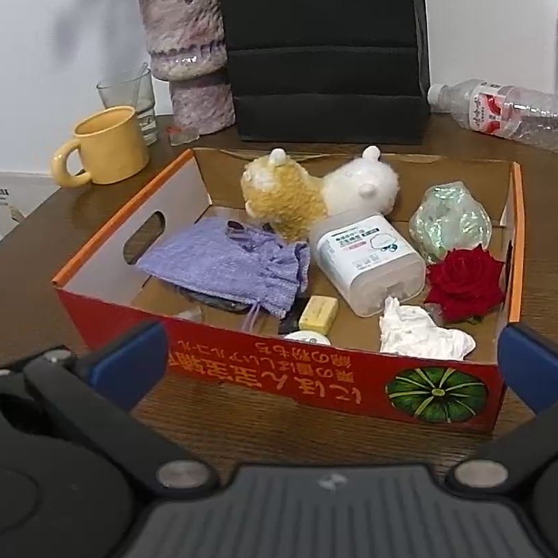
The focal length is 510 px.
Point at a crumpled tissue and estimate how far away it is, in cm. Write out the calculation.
Location: (423, 331)
Opposite edges: (379, 324), (472, 337)
Size in pixels = √((472 − 379)² + (337 − 324)²) = 94 px
True size ≈ 6.4 cm
Distance = focal length × true size / size in pixels = 510 × 6.4 / 94 = 34.7 cm
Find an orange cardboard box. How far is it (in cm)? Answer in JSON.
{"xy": [116, 239], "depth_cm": 41.5}
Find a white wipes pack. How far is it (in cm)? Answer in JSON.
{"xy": [368, 256], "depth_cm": 38.3}
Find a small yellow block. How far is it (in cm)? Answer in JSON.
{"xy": [318, 311], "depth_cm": 38.0}
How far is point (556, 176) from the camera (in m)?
0.535
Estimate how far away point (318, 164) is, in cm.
48.5
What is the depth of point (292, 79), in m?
0.638
